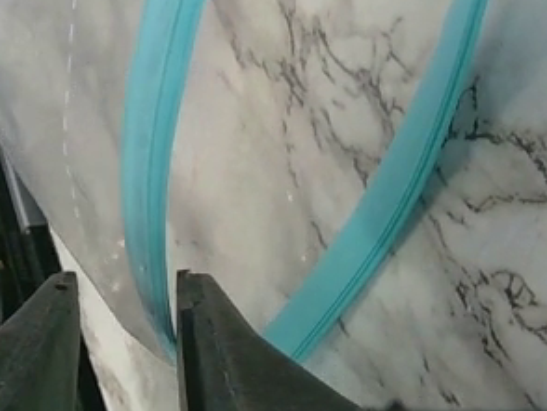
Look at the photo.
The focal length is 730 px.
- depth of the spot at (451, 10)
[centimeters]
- 15.3 cm.
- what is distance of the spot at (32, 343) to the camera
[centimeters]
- 9.9 cm.
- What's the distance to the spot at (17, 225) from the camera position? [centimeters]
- 38.9 cm.
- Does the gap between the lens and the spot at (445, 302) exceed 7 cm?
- Yes.
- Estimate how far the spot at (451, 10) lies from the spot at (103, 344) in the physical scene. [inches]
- 8.4 in.
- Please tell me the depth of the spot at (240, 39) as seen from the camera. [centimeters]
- 21.1 cm.
